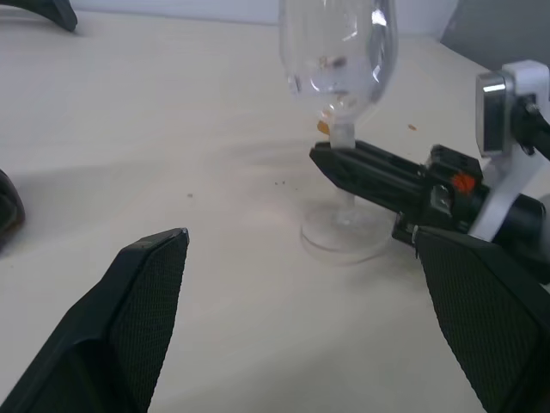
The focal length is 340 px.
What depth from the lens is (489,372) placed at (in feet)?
0.228

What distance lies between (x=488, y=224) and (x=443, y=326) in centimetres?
13.0

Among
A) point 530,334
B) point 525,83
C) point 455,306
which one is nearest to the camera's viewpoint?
point 530,334

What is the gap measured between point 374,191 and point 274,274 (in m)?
0.091

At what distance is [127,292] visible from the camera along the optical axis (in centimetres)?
6.4

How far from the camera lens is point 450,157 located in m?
0.215

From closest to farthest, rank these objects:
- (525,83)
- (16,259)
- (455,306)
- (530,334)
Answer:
(530,334) < (455,306) < (525,83) < (16,259)

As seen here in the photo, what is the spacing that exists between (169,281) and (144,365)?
0.071 feet

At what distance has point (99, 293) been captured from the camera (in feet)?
0.211

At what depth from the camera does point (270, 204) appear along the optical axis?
29.6 cm

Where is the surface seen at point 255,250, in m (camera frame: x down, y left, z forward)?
(0.033, 0.014, 0.258)

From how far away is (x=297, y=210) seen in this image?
295 mm

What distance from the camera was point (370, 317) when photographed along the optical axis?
23.1cm

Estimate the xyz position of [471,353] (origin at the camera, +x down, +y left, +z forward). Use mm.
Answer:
(33, -44, 75)

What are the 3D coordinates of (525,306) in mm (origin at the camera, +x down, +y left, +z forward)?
(18, -46, 62)

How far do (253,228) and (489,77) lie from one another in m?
0.182

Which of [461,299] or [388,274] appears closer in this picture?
[461,299]

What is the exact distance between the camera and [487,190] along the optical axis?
19.4 cm

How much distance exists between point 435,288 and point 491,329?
2.3cm

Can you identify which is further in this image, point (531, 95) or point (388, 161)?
point (388, 161)

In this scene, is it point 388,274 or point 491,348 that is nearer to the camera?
point 491,348

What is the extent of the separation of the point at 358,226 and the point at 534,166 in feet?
0.446

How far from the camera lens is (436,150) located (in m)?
0.225
